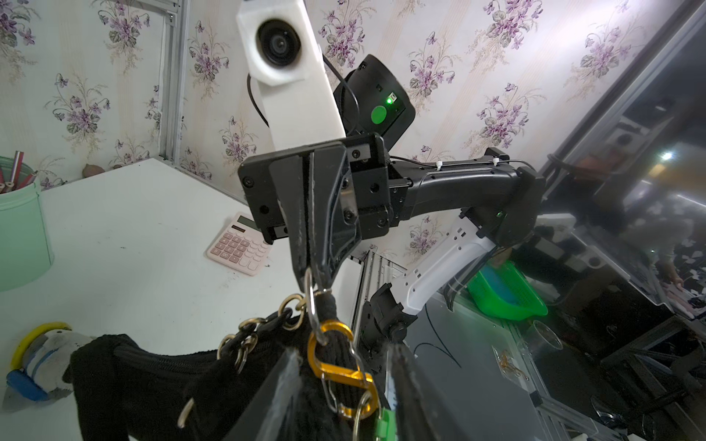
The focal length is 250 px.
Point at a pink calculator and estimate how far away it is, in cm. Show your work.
Pixel: (239, 248)
Edge pixels: (221, 231), (263, 265)
Span in the image = sqrt((263 - 221)^2 + (265 - 231)^2) = 54 px
Actual span ≈ 13.0 cm
Depth = focal length * actual span / span in the image = 250 * 13.0 / 54 = 60.2 cm
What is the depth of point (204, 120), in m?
0.764
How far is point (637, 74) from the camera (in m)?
0.507
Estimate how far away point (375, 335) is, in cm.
52.2
